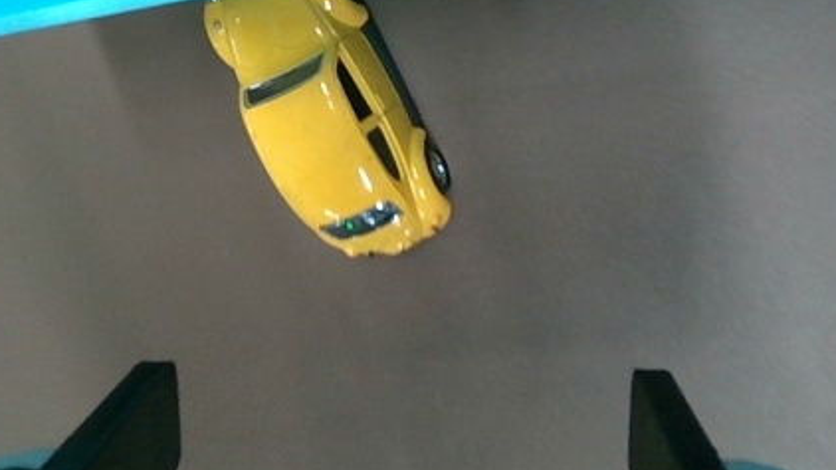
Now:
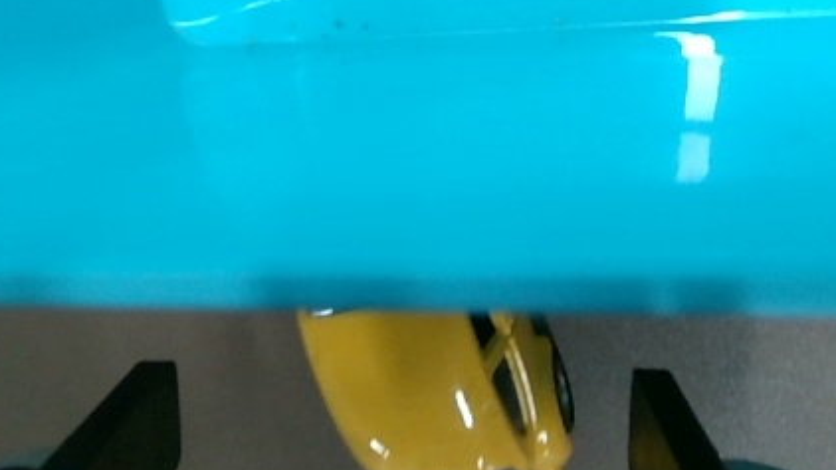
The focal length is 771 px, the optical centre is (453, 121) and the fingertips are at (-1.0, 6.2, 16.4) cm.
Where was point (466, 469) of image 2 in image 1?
[362, 204]
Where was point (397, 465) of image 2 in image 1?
[311, 207]
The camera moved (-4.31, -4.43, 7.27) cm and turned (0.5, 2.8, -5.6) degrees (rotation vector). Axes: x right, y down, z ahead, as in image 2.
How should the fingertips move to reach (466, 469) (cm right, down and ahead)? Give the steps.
In image 1: (362, 204)
Lens distortion: small
Without the rotation = (362, 204) rotated by (-0.5, -2.8, 5.6) degrees = (315, 200)
Parallax in y = 200 - 469 = -269 px
Pixels from centre = 200 - 121 = 79 px
Depth = (focal length * move down - pixels from centre * move ahead) / parallax = (771 * (-4.43) - 79 * 7.27) / (-269) = (-3415.53 - 574.33) / (-269) = -3989.86 / (-269) = 14.8 cm
Right of the camera = (x - centre x) * depth / focal length = (466 - 453) * 14.8 / 771 = 0.2 cm
Down from the camera = (y - centre y) * depth / focal length = (469 - 121) * 14.8 / 771 = 6.7 cm
Offset = (right, down, depth) - fingertips = (0.2, 6.7, 14.8) - (-1.0, 6.2, 16.4) = (1.2, 0.5, -1.6) cm
Is that point where the fingertips would close? yes
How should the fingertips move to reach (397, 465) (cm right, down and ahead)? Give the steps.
In image 1: (311, 207)
Lens distortion: small
Without the rotation = (311, 207) rotated by (-0.5, -2.8, 5.6) degrees = (263, 198)
Parallax in y = 198 - 465 = -267 px
Pixels from centre = 198 - 121 = 77 px
Depth = (focal length * move down - pixels from centre * move ahead) / parallax = (771 * (-4.43) - 77 * 7.27) / (-267) = (-3415.53 - 559.79) / (-267) = -3975.32 / (-267) = 14.9 cm
Right of the camera = (x - centre x) * depth / focal length = (397 - 453) * 14.9 / 771 = -1.1 cm
Down from the camera = (y - centre y) * depth / focal length = (465 - 121) * 14.9 / 771 = 6.6 cm
Offset = (right, down, depth) - fingertips = (-1.1, 6.6, 14.9) - (-1.0, 6.2, 16.4) = (-0.1, 0.4, -1.5) cm
Is that point where the fingertips would close? yes
